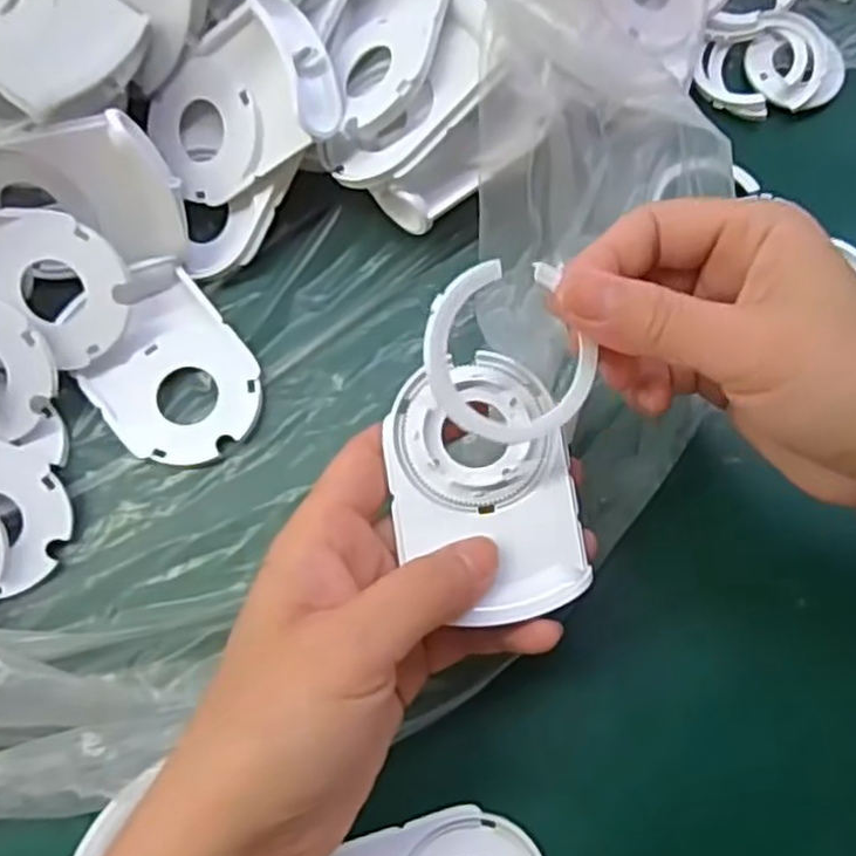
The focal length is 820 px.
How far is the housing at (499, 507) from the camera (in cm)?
25.8
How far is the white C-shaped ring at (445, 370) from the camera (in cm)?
22.9
